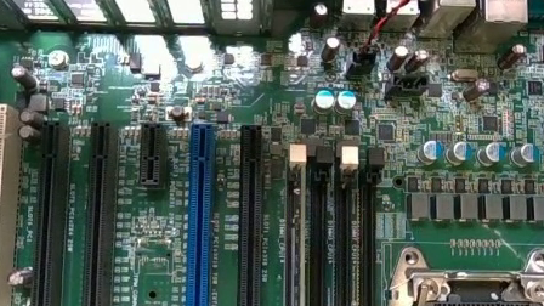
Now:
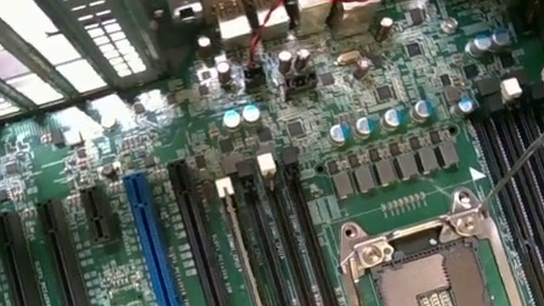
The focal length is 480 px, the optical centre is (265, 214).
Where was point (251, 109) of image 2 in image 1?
[348, 96]
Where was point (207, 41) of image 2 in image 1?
[324, 10]
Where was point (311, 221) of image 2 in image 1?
[374, 233]
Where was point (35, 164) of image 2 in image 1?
[103, 83]
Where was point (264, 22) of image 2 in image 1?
[394, 9]
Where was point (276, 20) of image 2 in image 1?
[407, 10]
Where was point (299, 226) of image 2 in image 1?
[359, 235]
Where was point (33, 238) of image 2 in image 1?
[77, 159]
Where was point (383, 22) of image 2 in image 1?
[515, 48]
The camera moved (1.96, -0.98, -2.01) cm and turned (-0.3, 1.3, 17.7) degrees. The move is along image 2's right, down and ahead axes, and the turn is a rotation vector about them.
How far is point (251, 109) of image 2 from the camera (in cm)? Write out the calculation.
Same point in image 1: (348, 96)
Lens distortion: small
Without the rotation = (348, 96) rotated by (0.3, -1.3, -17.7) degrees = (297, 76)
Disparity in x = 297 - 251 = 46 px
Pixels from centre = 297 - 265 = 32 px
Depth = (focal length · move right - pixels from centre · move ahead) / disparity = (480 · 1.96 - 32 · (-2.01)) / 46 = (940.8 - (-64.32)) / 46 = 1005.12 / 46 = 21.9 cm
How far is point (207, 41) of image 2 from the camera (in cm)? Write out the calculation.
Same point in image 1: (324, 10)
Lens distortion: small
Without the rotation = (324, 10) rotated by (0.3, -1.3, -17.7) degrees = (248, 1)
Disparity in x = 248 - 207 = 41 px
Pixels from centre = 248 - 265 = -17 px
Depth = (focal length · move right - pixels from centre · move ahead) / disparity = (480 · 1.96 - (-17) · (-2.01)) / 41 = (940.8 - 34.17) / 41 = 906.63 / 41 = 22.1 cm
